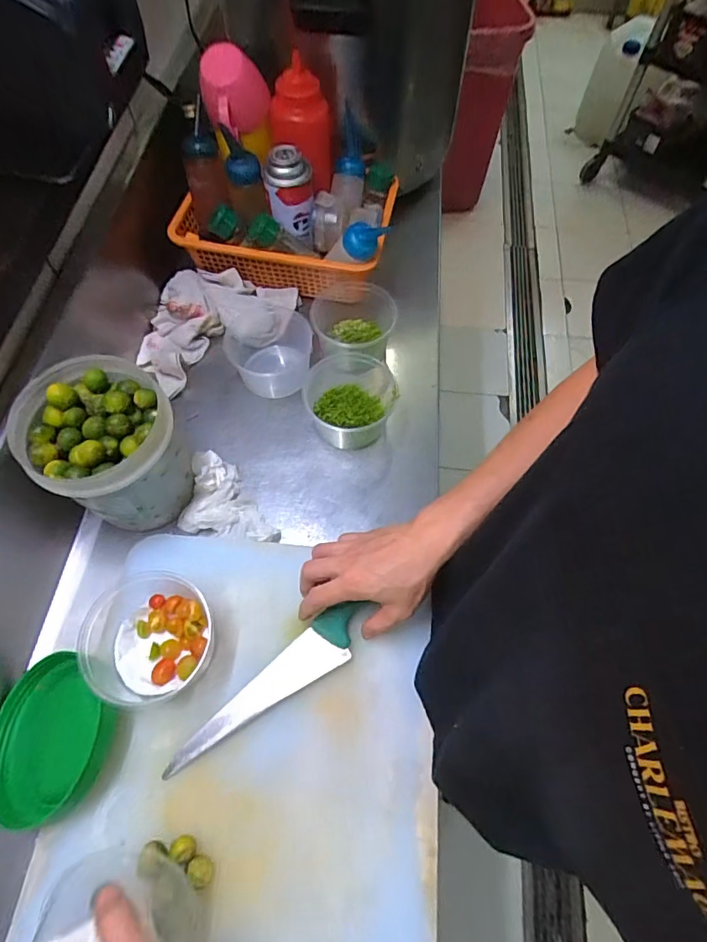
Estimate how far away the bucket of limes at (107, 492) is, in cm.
52.6
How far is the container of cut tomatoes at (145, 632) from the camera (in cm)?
46.7
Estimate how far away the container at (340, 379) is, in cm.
63.2
